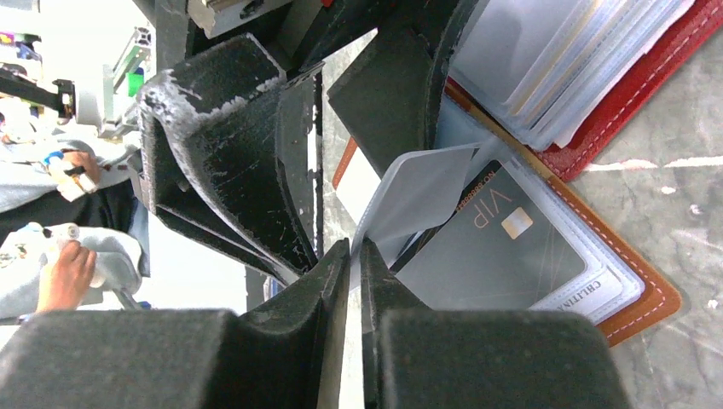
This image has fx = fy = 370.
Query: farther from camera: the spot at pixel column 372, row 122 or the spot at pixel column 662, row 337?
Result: The spot at pixel column 372, row 122
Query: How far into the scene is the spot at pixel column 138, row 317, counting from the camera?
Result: 33 mm
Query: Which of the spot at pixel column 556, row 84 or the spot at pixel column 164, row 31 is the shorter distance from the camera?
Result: The spot at pixel column 164, row 31
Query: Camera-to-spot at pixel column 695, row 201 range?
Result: 113 mm
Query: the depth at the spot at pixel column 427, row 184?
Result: 144 mm
